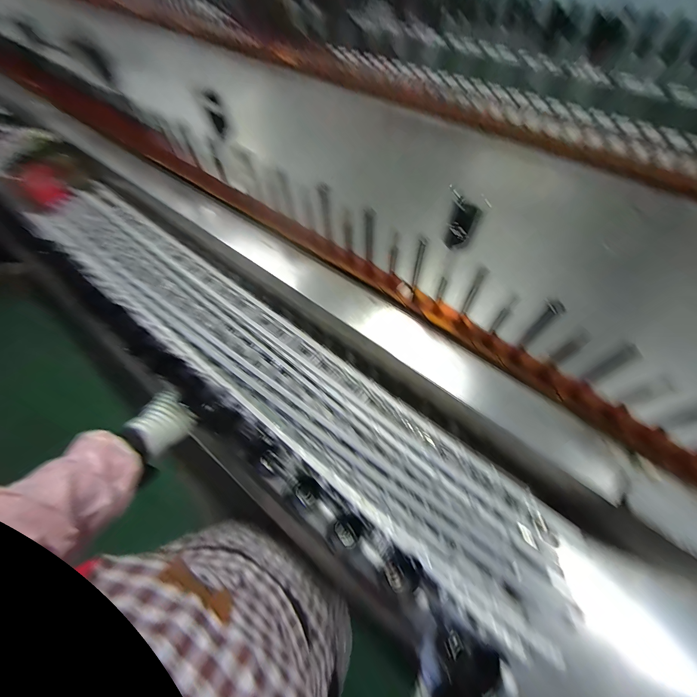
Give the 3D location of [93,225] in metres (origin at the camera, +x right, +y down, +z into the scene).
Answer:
(-0.781, -0.377, 0.978)

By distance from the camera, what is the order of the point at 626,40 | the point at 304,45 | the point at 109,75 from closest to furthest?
the point at 626,40, the point at 304,45, the point at 109,75

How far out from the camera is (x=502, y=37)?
992mm

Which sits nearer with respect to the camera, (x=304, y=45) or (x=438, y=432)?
(x=438, y=432)

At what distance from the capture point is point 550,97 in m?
0.796

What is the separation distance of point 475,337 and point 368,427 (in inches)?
10.22

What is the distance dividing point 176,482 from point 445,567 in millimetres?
1115

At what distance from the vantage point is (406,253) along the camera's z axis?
1.748 feet

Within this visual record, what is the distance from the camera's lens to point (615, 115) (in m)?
0.744

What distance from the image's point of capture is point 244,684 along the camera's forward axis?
0.737ft

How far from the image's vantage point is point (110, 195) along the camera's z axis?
1.109 m

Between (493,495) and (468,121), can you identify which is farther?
(468,121)

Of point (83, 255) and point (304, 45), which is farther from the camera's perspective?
point (304, 45)

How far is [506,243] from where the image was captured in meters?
1.169

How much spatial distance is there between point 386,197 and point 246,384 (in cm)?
93.7

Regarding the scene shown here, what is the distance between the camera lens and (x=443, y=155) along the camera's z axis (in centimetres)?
106.9

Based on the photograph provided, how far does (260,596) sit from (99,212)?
1.149 m

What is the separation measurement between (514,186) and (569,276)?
360 millimetres

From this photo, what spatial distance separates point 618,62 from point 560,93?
225 millimetres

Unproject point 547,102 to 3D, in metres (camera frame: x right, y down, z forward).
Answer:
(0.527, -0.650, 0.805)

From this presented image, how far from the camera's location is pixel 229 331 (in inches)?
29.19

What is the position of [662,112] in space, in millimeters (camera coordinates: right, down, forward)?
(719, -537, 689)

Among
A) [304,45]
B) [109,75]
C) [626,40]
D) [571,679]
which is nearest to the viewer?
[571,679]
